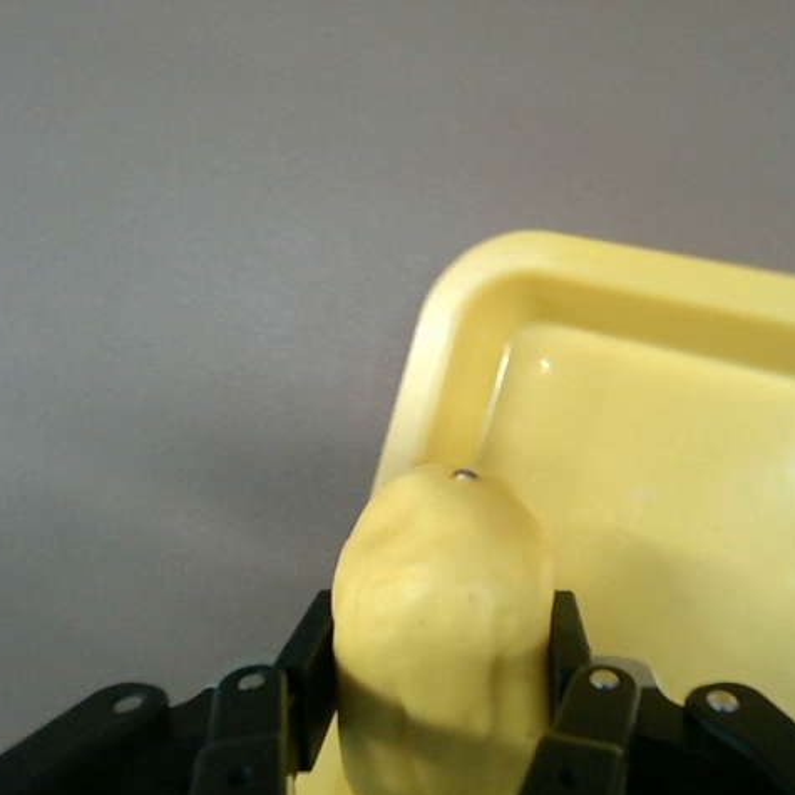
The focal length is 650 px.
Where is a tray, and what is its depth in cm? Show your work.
Location: (767, 461)
Endpoints: (685, 694), (762, 271)
Span in the image = sqrt((762 - 685)^2 + (694 - 271)^2) = 430 px
True span ≈ 13.5 cm
Depth = focal length * true span / span in the image = 650 * 13.5 / 430 = 20.4 cm
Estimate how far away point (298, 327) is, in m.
0.266
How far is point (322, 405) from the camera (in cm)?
25.9
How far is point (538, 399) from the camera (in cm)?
23.5
